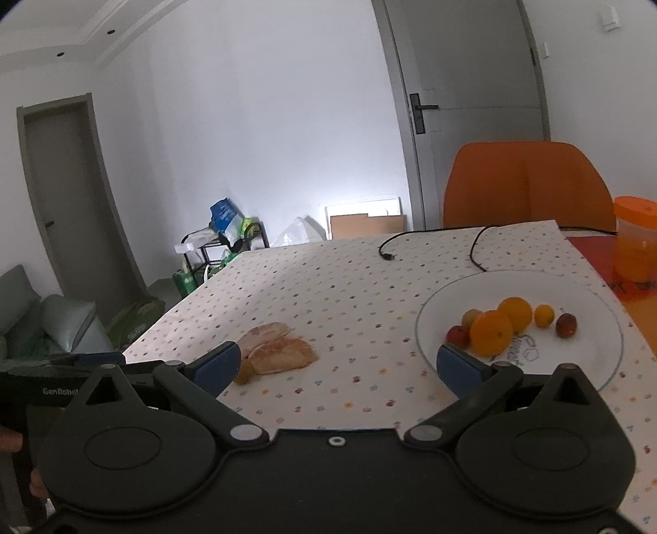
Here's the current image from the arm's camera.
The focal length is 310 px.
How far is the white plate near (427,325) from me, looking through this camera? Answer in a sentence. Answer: I'd estimate 0.9 feet.
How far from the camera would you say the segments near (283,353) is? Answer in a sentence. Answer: I'd estimate 1.0 feet.
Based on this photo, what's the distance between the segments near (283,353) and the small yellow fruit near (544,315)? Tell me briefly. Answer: approx 0.9 feet
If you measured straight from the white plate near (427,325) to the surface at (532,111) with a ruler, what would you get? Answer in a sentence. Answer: That's roughly 5.6 feet.
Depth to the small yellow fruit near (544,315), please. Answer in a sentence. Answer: Its depth is about 0.9 feet.
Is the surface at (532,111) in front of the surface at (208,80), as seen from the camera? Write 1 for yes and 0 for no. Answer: 1
